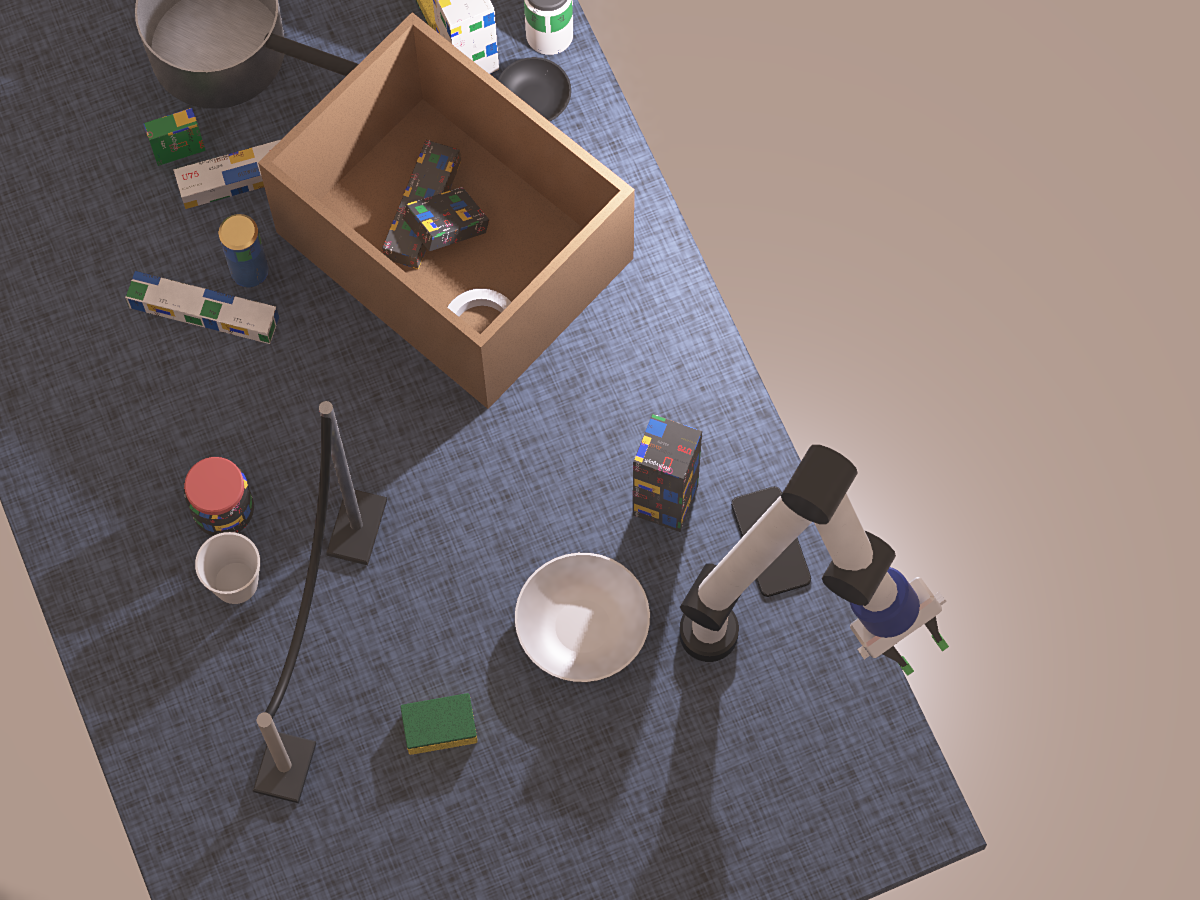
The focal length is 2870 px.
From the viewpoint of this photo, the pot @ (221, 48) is 13.5 feet away.
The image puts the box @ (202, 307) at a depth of 12.9 feet.
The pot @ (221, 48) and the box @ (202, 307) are 1.4 feet apart.
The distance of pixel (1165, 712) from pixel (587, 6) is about 5.3 feet.
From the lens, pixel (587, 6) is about 17.0 feet away.
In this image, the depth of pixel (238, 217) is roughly 12.7 feet.
